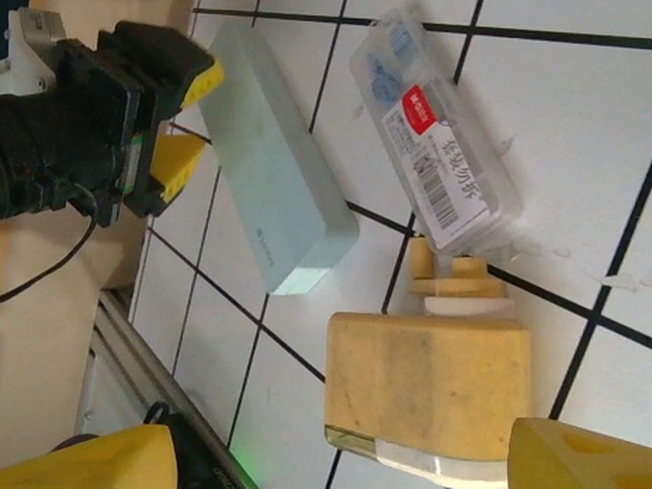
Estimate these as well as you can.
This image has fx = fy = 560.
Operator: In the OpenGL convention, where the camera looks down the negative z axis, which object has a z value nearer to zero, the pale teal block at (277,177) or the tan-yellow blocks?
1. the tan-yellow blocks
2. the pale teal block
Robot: 1.
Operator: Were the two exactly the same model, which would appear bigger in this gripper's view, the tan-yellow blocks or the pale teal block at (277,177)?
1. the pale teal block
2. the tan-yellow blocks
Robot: 2.
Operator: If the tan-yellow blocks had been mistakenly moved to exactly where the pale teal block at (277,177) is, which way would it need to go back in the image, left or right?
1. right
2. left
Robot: 1.
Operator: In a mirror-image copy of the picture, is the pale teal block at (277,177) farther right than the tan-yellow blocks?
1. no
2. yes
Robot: 2.
